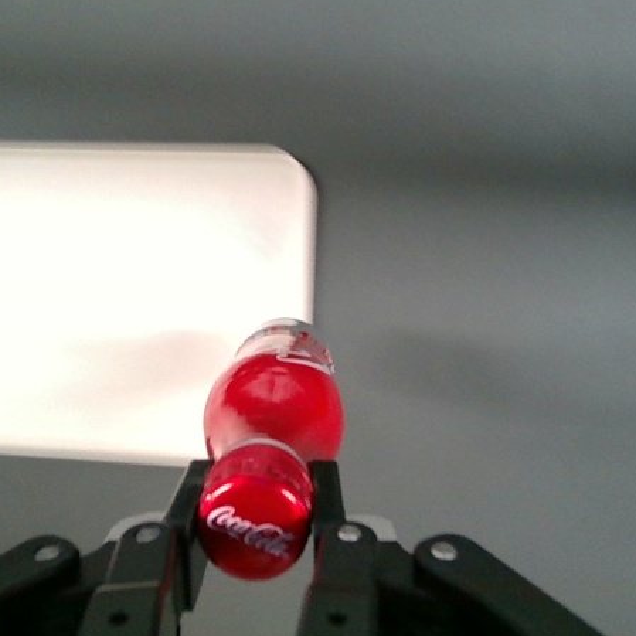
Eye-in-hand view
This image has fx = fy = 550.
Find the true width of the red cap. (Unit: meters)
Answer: 0.025 metres
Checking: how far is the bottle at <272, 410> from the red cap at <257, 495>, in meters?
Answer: 0.046 metres
